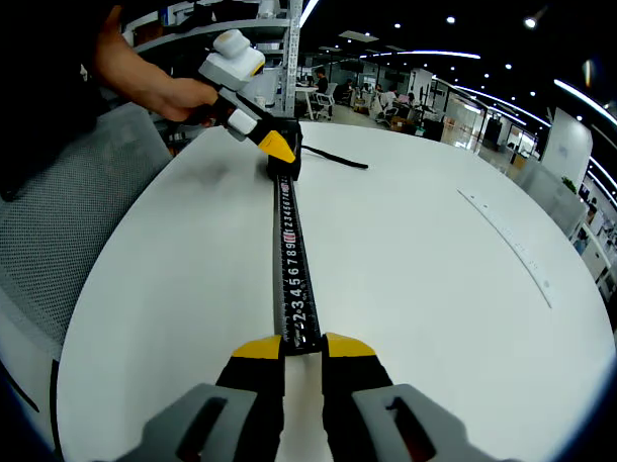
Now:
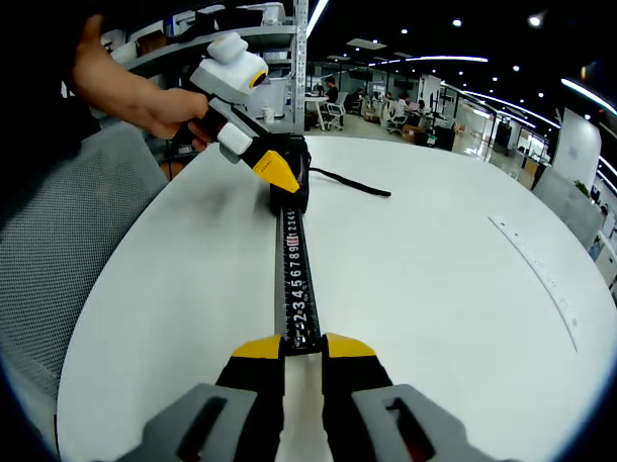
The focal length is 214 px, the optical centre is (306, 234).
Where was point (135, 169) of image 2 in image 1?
[143, 145]
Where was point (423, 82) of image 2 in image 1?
[414, 75]
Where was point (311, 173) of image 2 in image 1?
[302, 149]
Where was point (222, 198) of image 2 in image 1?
[221, 170]
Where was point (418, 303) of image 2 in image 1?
[389, 244]
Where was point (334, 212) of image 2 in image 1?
[320, 179]
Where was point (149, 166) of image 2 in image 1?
[155, 144]
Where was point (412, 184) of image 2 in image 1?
[390, 162]
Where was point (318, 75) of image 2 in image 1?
[308, 65]
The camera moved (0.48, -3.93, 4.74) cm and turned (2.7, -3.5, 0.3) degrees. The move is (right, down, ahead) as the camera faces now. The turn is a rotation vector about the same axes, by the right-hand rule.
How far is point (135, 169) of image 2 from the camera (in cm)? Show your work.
In image 1: (143, 145)
Lens distortion: too large to triangulate
Depth ≈ 26.7 cm
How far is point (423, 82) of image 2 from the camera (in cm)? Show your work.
In image 1: (414, 75)
Lens distortion: too large to triangulate
Depth ≈ 418.7 cm
